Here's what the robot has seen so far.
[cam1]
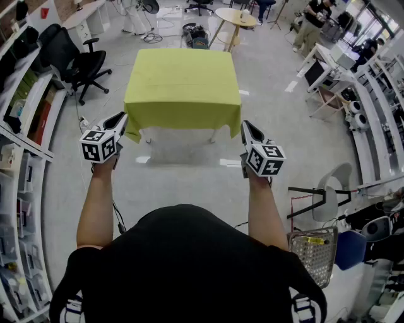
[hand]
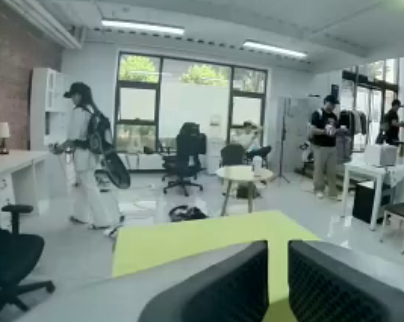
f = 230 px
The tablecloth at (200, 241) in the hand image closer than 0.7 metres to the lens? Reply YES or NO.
NO
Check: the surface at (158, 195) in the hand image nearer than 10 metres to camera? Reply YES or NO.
YES
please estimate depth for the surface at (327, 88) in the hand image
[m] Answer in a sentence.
Measured from the camera, the surface at (327, 88) in the hand image is 7.45 metres away.
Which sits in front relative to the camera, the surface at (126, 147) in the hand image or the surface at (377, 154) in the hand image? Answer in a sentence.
Between the surface at (126, 147) in the hand image and the surface at (377, 154) in the hand image, the one more in the foreground is the surface at (377, 154) in the hand image.
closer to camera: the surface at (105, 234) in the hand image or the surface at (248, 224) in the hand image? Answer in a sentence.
Comparing the surface at (105, 234) in the hand image and the surface at (248, 224) in the hand image, the smaller distance from the camera belongs to the surface at (248, 224) in the hand image.
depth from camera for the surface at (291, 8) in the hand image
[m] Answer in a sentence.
Along the camera's viewing axis, the surface at (291, 8) in the hand image is 3.57 metres out.
